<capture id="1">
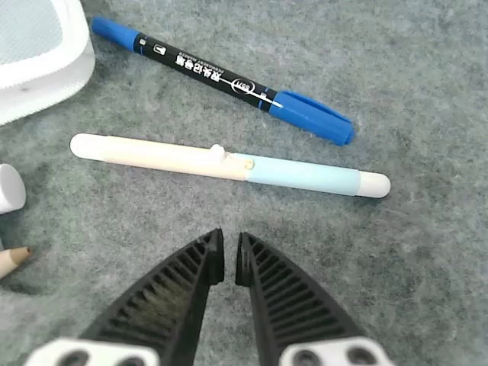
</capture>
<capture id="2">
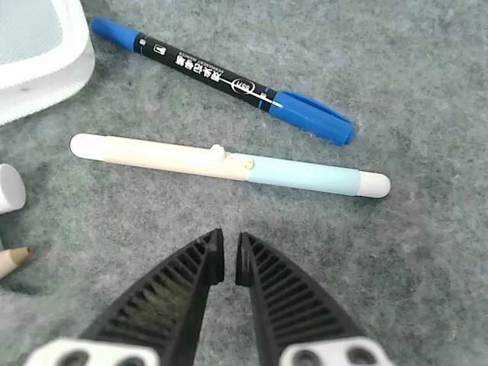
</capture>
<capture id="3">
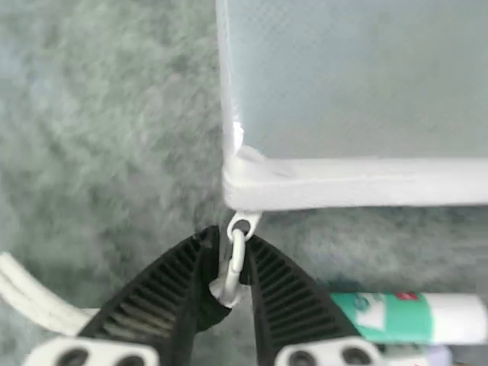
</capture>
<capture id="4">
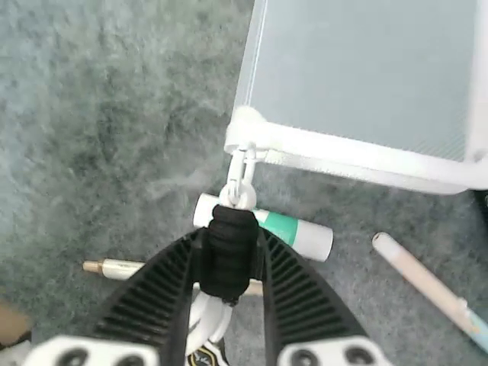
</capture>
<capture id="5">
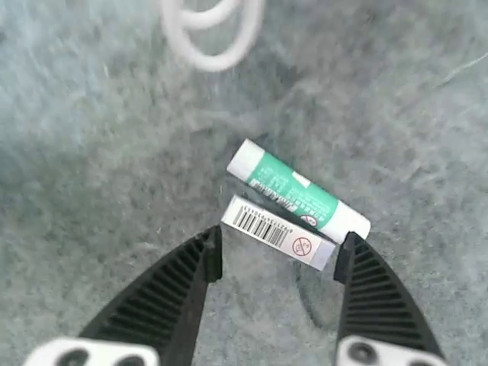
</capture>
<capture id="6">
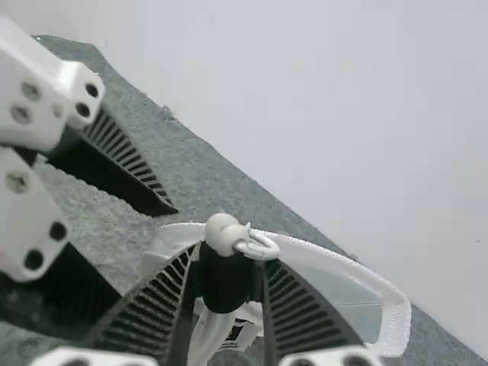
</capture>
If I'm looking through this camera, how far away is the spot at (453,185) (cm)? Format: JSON {"answer_cm": 41.0}
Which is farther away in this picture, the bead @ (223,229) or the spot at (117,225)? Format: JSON {"answer": "spot at (117,225)"}
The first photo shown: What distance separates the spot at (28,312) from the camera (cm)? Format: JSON {"answer_cm": 13.8}
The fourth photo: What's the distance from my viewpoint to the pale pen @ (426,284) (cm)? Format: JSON {"answer_cm": 20.8}
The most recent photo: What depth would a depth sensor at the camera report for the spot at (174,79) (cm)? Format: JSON {"answer_cm": 59.9}
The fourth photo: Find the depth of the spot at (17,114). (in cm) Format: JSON {"answer_cm": 21.8}
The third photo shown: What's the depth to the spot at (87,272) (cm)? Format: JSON {"answer_cm": 16.3}
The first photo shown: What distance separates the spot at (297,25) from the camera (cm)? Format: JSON {"answer_cm": 18.7}
